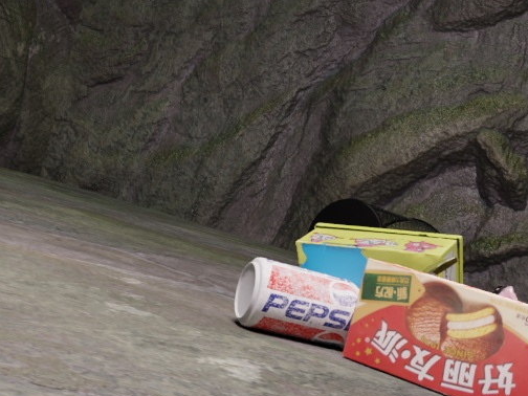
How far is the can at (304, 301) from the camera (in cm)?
108.4
